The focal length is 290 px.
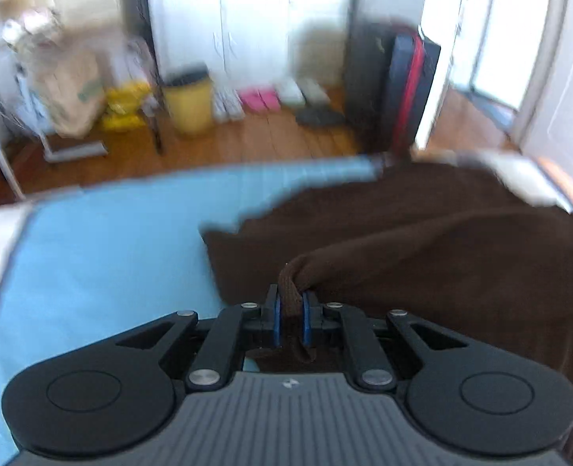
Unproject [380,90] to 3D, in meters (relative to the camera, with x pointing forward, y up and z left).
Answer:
(0.894, 0.485, -0.320)

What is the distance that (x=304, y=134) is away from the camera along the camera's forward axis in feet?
4.122

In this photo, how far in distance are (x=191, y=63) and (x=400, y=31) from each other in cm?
105.4

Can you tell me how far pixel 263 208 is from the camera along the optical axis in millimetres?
310

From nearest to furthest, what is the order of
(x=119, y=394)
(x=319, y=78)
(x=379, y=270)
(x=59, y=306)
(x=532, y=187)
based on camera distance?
(x=119, y=394)
(x=379, y=270)
(x=59, y=306)
(x=532, y=187)
(x=319, y=78)

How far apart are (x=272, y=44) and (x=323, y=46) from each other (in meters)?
0.303

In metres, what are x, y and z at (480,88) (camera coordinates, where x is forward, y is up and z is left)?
(2.040, 1.303, -1.771)

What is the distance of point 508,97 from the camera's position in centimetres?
184.6

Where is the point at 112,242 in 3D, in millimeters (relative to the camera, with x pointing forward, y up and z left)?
(286, -12, 191)

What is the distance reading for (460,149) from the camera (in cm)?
128.3

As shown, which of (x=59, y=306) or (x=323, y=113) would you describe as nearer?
(x=59, y=306)

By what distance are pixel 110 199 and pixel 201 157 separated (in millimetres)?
842

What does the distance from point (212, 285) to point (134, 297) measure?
0.253 ft

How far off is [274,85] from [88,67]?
1.004 metres

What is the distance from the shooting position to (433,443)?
44mm

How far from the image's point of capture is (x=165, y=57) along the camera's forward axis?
1221 mm

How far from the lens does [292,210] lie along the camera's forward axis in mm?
276

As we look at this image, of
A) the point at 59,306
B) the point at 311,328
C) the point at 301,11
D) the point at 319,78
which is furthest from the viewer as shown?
the point at 319,78

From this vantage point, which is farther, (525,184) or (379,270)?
(525,184)

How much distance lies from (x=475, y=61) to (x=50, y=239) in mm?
2954

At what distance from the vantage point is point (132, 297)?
0.243 metres

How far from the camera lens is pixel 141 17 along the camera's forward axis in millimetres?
1042

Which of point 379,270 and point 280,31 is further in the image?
point 280,31
